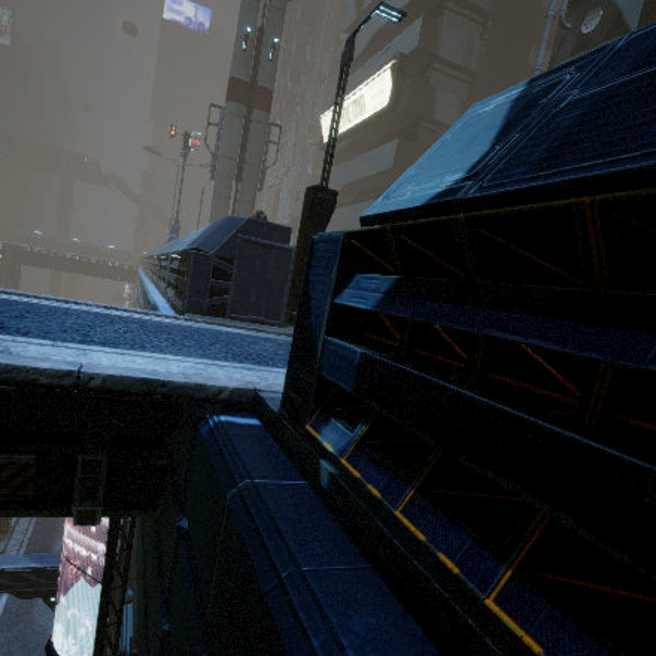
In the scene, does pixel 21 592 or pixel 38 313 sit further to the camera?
pixel 21 592

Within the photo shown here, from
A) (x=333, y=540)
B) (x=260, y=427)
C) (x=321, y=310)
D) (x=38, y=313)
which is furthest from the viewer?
(x=38, y=313)

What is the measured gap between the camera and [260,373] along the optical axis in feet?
14.5

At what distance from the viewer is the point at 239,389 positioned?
3.61 metres

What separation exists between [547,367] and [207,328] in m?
6.23

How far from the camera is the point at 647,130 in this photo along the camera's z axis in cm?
131

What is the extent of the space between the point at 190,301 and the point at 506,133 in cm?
782

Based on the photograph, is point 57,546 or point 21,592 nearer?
point 21,592

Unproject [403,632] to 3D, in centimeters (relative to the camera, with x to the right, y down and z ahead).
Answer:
(24, 97, 144)

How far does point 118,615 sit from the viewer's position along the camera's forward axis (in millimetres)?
8060

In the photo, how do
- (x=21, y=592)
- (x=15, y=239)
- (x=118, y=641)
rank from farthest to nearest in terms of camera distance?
1. (x=15, y=239)
2. (x=21, y=592)
3. (x=118, y=641)

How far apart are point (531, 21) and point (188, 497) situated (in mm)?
33274

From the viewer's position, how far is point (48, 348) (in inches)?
148

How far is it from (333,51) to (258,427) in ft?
187

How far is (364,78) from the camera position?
30.6m

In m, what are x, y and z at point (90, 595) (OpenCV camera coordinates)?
(-6.35, 7.13, 11.82)

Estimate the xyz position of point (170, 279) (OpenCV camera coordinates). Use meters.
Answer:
(-4.40, -1.29, 13.23)

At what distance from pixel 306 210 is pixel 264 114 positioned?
53.4 ft

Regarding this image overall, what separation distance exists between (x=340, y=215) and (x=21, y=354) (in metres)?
29.8

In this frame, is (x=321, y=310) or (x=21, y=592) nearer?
(x=321, y=310)

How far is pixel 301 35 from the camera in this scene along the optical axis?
52561mm

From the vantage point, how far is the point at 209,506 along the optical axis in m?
2.66

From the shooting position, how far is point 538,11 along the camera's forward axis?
2866cm
